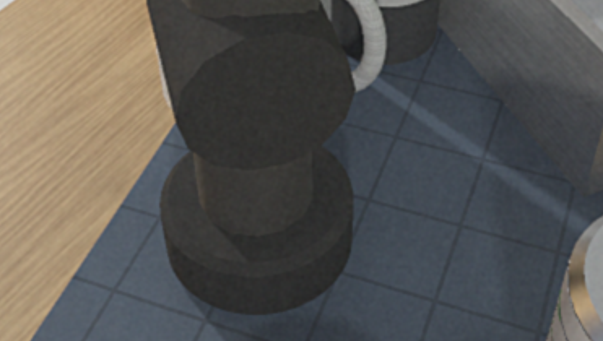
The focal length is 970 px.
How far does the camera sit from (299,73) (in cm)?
32.8

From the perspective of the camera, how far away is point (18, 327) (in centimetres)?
41.6

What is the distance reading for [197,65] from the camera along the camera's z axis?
0.316m

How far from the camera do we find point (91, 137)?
0.491 m

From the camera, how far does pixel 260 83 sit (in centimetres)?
32.6

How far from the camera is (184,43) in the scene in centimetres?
32.7

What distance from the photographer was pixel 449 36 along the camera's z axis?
1.765 ft

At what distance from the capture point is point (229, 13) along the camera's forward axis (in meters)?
0.319

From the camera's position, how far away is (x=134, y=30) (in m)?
0.548
